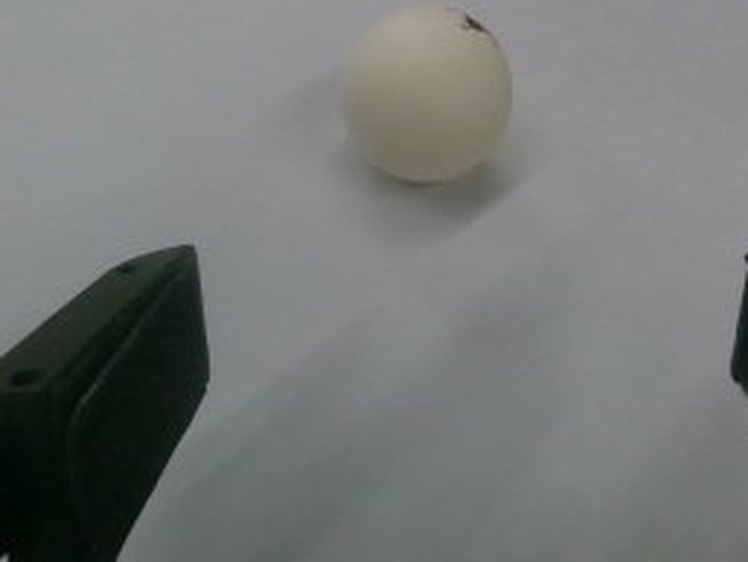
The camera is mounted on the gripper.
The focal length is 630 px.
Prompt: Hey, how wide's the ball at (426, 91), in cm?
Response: From the image, the width of the ball at (426, 91) is estimated at 3.7 centimetres.

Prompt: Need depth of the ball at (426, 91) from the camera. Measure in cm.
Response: From the viewpoint of this photo, the ball at (426, 91) is 13.0 centimetres away.

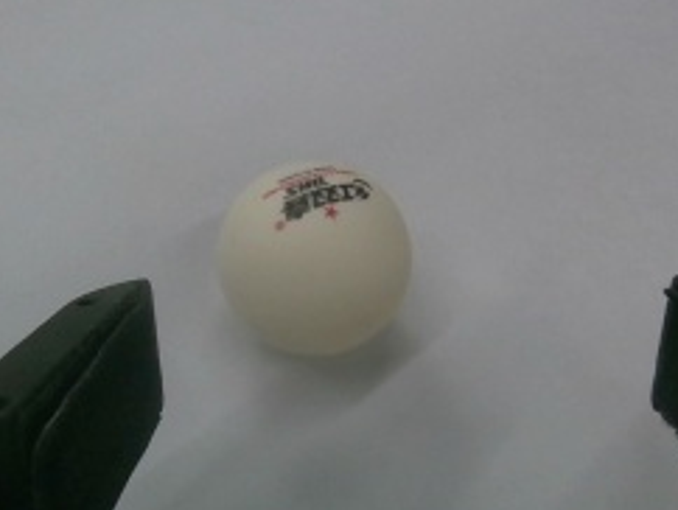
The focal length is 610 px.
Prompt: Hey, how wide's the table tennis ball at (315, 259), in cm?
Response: From the image, the width of the table tennis ball at (315, 259) is estimated at 3.6 centimetres.

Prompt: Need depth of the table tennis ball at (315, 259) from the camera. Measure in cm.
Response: From the viewpoint of this photo, the table tennis ball at (315, 259) is 10.8 centimetres away.

